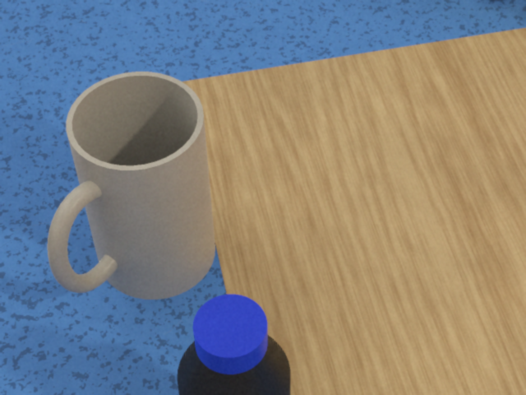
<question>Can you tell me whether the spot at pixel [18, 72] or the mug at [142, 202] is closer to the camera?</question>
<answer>The closer one is the mug at [142, 202].</answer>
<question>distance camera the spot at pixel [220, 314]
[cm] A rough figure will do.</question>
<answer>Looks like 40 cm.</answer>
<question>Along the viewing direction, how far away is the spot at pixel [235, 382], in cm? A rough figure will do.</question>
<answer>Estimated at 40 cm.</answer>
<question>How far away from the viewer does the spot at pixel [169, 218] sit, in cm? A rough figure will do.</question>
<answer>It's roughly 50 cm from the lens.</answer>
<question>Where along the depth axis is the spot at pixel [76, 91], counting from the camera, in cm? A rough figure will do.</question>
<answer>The spot at pixel [76, 91] sits about 67 cm away.</answer>
